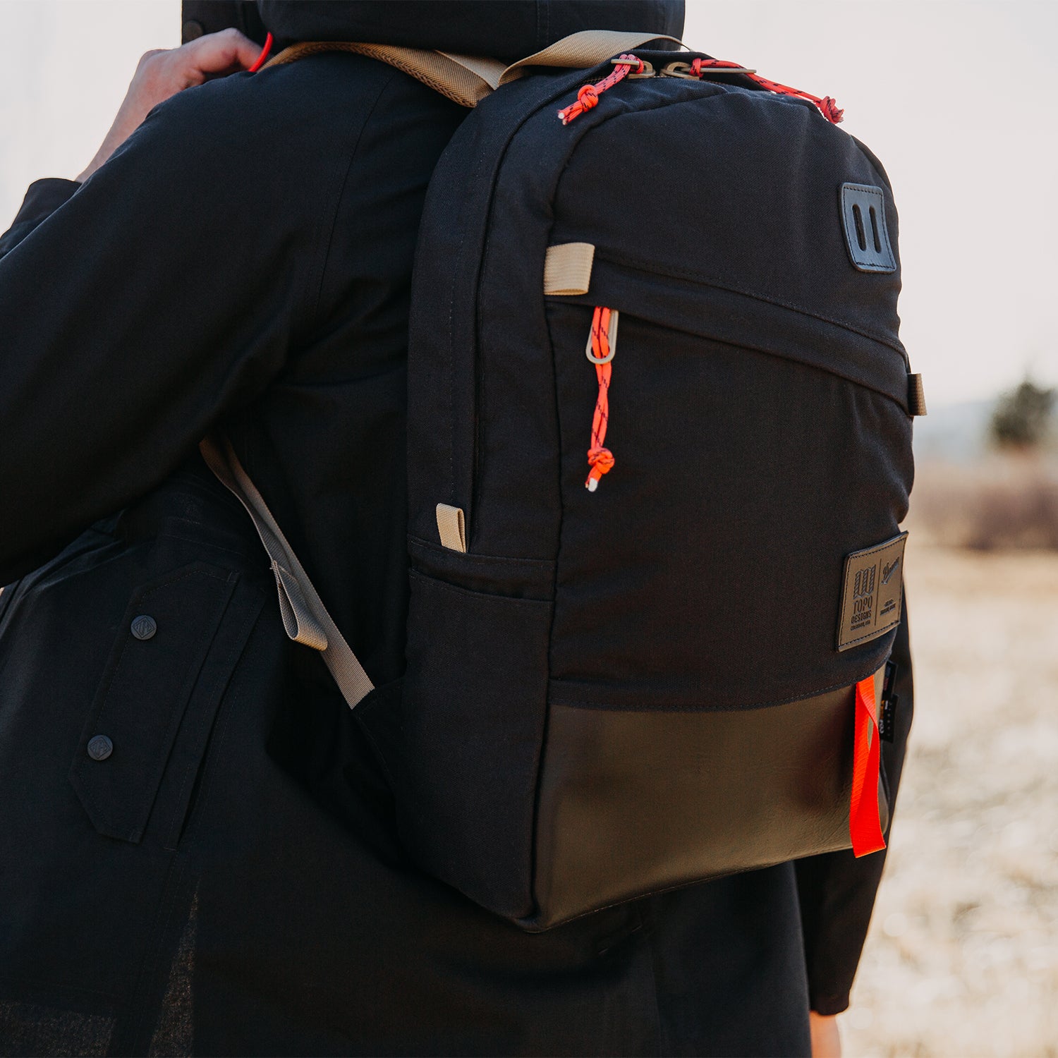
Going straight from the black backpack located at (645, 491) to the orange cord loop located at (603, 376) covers 6.3 cm.
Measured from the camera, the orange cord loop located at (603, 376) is 82.9 cm away.
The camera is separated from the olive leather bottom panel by 88.4 cm.
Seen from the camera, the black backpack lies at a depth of 84.0 cm.
